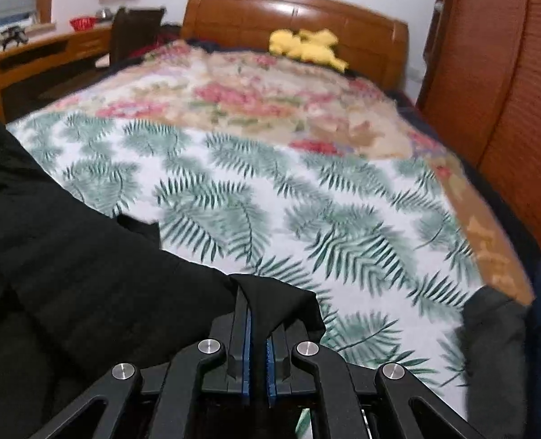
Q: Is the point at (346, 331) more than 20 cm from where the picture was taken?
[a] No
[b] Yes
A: [b] Yes
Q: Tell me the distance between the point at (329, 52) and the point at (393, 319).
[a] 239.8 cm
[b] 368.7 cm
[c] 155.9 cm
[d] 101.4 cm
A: [c] 155.9 cm
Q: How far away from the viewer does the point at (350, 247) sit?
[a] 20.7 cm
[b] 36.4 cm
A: [b] 36.4 cm
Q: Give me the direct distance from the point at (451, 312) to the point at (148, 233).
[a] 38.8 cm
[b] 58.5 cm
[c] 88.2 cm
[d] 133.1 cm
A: [a] 38.8 cm
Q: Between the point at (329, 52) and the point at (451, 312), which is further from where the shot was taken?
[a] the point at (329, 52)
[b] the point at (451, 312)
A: [a] the point at (329, 52)
